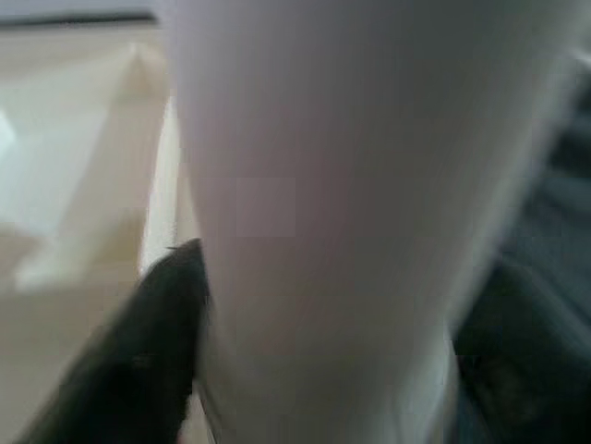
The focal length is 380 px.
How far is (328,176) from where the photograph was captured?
0.234 ft

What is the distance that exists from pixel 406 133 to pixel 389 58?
0.01 metres

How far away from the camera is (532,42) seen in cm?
4.2

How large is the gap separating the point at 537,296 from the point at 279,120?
0.188ft

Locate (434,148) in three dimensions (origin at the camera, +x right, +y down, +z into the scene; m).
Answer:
(0.025, -0.012, 0.068)

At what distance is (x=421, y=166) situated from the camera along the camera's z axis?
69 mm

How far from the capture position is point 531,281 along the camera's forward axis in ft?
0.23

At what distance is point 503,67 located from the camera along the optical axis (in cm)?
6.3

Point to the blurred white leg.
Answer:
(323, 212)

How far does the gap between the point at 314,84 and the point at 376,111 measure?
0.01 metres

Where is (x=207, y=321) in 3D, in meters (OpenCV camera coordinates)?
(-0.017, 0.020, 0.071)

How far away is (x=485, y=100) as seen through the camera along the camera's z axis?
65mm

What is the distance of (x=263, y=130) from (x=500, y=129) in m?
0.04

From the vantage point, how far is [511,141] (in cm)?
6.2

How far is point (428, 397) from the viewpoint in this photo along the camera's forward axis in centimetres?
6.7
